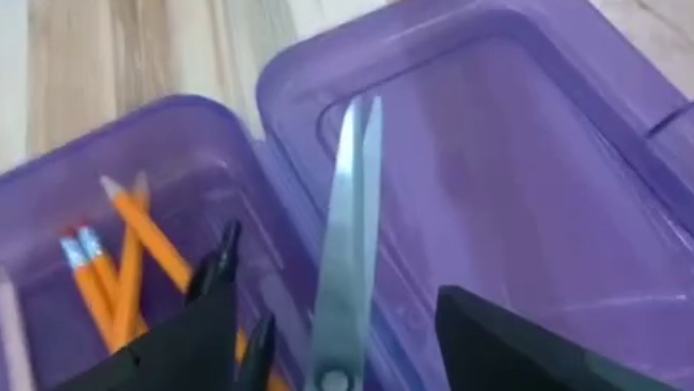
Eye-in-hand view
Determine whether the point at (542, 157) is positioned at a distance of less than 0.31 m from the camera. yes
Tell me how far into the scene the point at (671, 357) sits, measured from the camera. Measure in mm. 178
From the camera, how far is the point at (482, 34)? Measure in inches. 8.9
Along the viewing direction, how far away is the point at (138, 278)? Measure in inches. 7.0
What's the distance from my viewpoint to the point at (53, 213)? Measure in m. 0.190
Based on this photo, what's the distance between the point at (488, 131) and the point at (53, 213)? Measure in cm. 17.7
